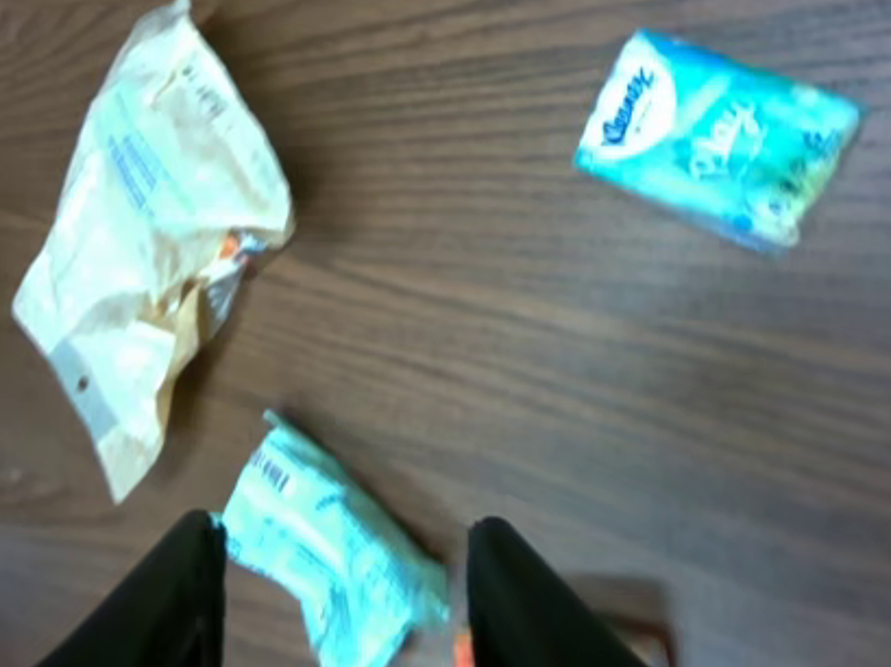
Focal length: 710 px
> To grab the blue-green packet at [715, 138], do I steer left or right?
A: right B: left
A
> How far forward is the blue-green packet at [715, 138], measured from the fingertips along where the gripper points?
A: 15.2 cm B: 6.1 cm C: 3.9 cm D: 9.6 cm
A
